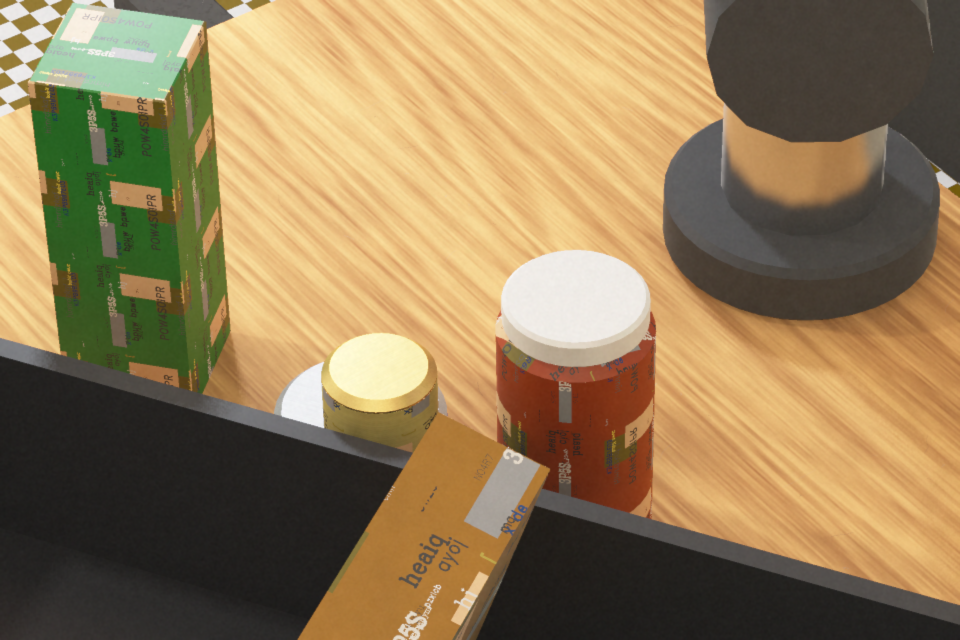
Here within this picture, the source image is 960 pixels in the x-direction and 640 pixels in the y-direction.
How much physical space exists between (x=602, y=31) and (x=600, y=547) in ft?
1.731

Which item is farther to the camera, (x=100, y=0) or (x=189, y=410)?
(x=100, y=0)

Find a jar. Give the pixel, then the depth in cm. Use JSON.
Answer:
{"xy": [580, 376], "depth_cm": 165.6}

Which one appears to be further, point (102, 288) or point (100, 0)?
point (100, 0)

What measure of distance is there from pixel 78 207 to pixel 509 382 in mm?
238

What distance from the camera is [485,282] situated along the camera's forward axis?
1910 mm

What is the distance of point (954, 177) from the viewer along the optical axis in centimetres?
327.6

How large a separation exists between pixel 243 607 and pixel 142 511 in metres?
0.066

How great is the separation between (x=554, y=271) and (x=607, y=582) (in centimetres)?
15.2

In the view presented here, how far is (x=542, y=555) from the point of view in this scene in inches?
64.27

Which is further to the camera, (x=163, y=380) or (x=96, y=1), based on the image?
(x=96, y=1)

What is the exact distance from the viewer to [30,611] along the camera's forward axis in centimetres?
173.2

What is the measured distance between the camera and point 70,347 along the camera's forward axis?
182.7 centimetres

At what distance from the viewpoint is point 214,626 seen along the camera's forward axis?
1.723m

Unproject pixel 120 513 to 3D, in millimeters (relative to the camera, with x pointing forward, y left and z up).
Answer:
(1731, 170, -92)

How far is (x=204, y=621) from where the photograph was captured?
172.5cm

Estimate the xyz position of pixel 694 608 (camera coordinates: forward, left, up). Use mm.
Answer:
(1615, -95, -127)

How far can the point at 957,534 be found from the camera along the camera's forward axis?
1.766m
